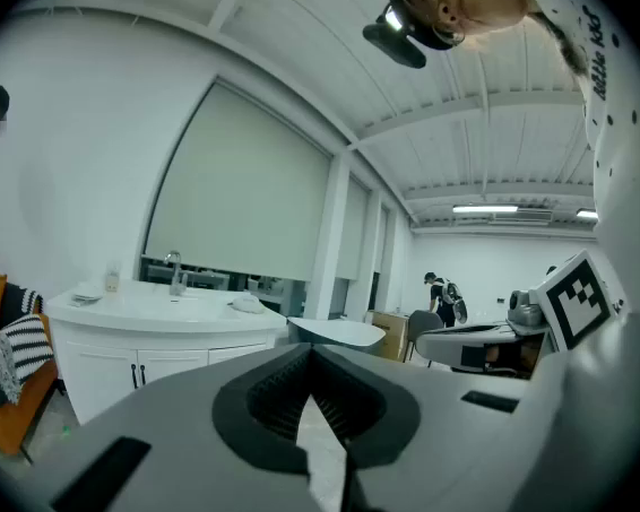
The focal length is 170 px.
Of pixel (339, 283) and pixel (373, 304), the lower depth value goes to pixel (339, 283).
The distance between the lens and pixel (388, 297) is 3.26 m.
Ranking pixel (313, 294) and pixel (355, 207) by depth, the farther comes out as pixel (355, 207).
The estimated distance from pixel (366, 252) to pixel (355, 207) is 0.75 m.
Between pixel (156, 253) and pixel (366, 252), the one lying at greater depth is pixel (366, 252).
Measured in 3D, the distance from pixel (156, 253) to pixel (373, 304) is 3.38 m.
